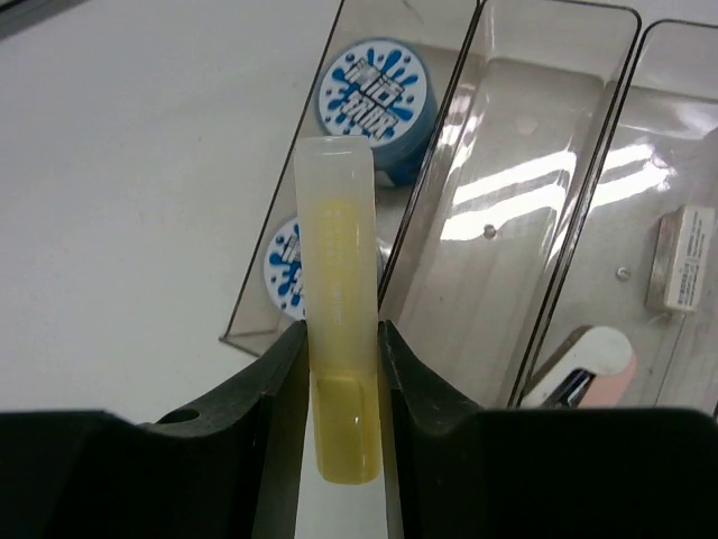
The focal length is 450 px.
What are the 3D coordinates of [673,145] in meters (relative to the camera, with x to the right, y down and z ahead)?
(0.183, -0.075, 0.257)

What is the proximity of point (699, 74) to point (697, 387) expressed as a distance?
7.11 inches

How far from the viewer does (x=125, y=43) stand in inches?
14.98

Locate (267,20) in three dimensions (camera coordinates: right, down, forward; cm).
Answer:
(-7.3, -19.7, 34.4)

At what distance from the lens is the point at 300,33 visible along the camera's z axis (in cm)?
33.5

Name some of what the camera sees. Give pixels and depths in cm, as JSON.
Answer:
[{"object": "pale yellow translucent highlighter", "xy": [337, 282], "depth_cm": 13.3}]

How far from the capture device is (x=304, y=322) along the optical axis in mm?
140

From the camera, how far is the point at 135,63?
375 mm

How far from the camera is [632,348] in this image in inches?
9.01

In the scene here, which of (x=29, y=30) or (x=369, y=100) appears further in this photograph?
(x=29, y=30)

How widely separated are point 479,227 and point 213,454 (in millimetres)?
253

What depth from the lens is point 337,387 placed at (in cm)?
13.9

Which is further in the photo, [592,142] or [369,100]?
[592,142]

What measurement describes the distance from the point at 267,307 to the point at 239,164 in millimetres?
111

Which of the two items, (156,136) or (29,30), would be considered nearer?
(156,136)

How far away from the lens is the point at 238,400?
83mm

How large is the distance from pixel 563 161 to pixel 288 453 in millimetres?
249

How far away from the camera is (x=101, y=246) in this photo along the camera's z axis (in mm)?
363
